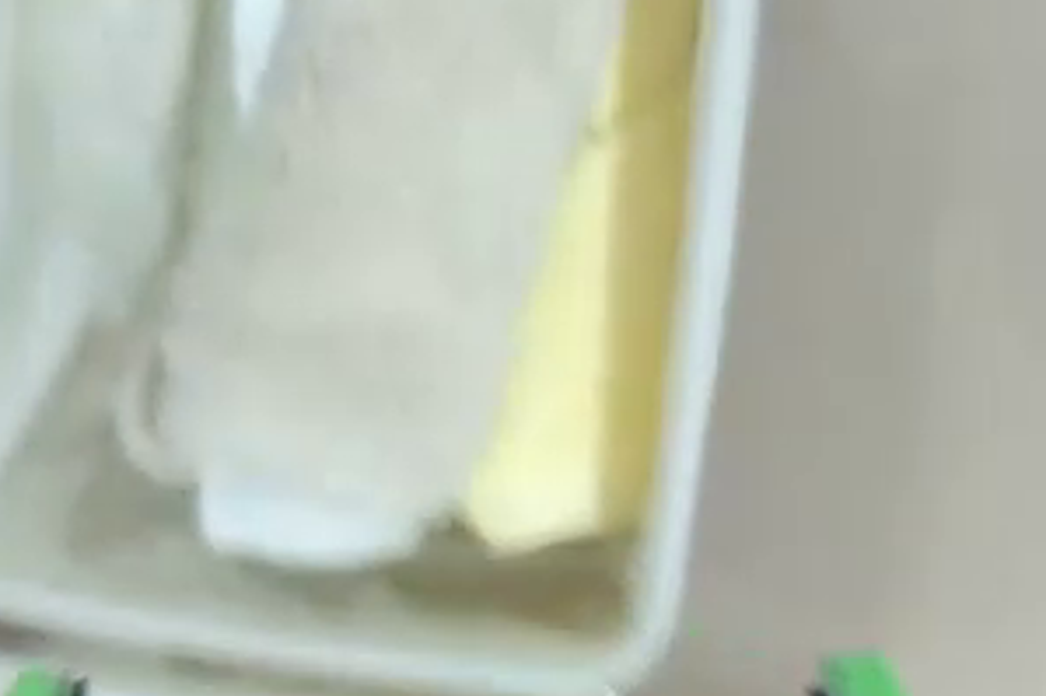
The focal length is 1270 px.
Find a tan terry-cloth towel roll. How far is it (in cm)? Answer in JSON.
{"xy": [362, 243], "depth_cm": 29.9}
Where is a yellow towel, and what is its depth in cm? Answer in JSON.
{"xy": [564, 470], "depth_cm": 36.4}
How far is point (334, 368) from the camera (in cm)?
30.2
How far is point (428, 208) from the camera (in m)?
0.305
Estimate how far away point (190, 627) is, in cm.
34.6
